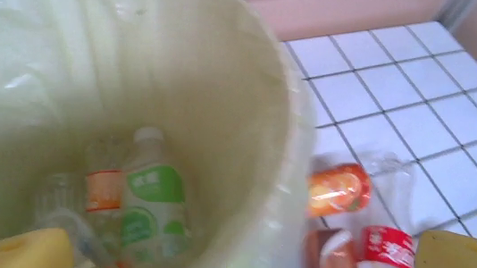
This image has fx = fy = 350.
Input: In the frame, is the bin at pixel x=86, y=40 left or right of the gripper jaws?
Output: Left
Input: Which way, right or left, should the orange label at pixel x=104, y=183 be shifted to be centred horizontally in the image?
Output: Right
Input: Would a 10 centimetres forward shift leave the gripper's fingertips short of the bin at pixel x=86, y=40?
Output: Yes
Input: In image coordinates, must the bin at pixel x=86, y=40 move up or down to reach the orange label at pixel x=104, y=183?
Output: Down
